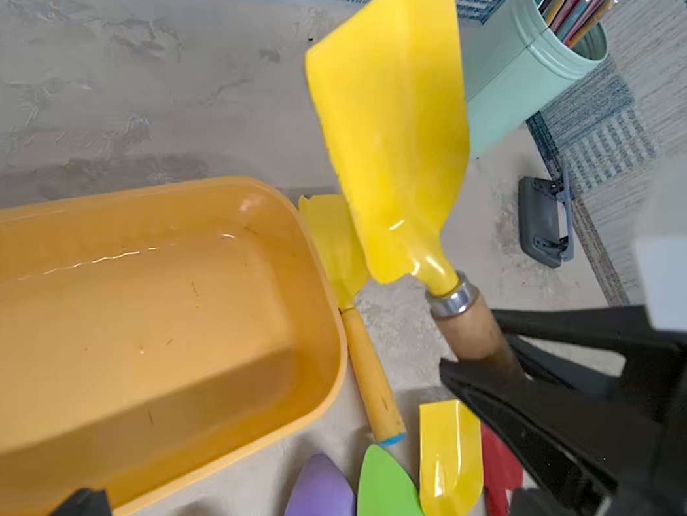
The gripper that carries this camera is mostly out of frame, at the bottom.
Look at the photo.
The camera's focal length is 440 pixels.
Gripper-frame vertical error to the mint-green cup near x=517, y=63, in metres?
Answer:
The gripper's vertical error to the mint-green cup near x=517, y=63, expressed in its own frame, is 0.056 metres up.
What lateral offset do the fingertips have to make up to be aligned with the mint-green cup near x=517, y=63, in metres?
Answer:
My estimate is 0.197 metres to the right.
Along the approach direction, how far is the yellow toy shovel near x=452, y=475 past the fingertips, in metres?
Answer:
Close to 0.183 metres.
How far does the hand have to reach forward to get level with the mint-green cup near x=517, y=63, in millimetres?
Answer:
About 390 millimetres along the axis.
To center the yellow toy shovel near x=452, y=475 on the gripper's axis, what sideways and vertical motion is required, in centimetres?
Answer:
Go 11.5 centimetres to the right and 22.0 centimetres down.
